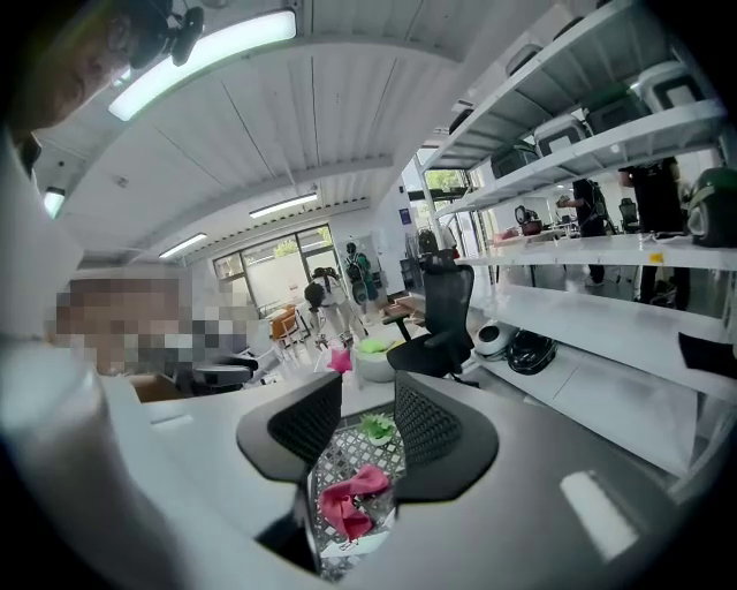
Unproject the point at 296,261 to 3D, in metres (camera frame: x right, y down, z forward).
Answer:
(-1.905, -0.690, 4.315)

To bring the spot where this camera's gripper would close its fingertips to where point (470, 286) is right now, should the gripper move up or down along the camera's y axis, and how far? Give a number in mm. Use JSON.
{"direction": "up", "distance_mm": 60}

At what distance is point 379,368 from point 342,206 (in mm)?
3926

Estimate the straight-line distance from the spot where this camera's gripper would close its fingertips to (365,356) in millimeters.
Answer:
1787

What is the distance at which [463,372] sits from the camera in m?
1.378

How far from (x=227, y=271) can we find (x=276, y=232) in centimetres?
179.6

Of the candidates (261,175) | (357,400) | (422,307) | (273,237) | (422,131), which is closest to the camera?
(357,400)

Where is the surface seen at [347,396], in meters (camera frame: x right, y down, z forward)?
(-0.222, 1.077, 1.542)

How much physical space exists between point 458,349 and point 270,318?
2.729 meters

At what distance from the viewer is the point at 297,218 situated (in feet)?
13.184

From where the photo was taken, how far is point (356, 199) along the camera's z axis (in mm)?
4247

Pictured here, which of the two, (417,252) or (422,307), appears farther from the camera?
(417,252)

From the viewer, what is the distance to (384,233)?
4.452 m

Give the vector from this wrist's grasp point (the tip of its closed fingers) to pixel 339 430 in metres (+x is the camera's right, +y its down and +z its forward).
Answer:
(-0.103, 0.461, 0.413)

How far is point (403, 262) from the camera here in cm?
437.4

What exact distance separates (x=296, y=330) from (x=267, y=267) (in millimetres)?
2238

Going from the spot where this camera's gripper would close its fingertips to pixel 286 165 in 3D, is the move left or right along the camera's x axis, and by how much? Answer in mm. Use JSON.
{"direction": "left", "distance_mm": 1068}

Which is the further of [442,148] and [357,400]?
[357,400]

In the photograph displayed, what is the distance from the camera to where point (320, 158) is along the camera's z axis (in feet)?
7.096

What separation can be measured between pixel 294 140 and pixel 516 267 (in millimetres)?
4584

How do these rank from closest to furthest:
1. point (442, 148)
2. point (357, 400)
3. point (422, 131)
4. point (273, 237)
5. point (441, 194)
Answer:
point (442, 148), point (357, 400), point (422, 131), point (273, 237), point (441, 194)

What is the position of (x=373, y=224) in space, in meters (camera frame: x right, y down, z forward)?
(0.103, -1.661, 4.415)

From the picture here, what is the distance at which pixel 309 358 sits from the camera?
252.4cm

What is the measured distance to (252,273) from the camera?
4101 mm

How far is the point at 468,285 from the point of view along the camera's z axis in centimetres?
104.4

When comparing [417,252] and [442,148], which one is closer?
[442,148]

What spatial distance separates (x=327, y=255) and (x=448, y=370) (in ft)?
13.443
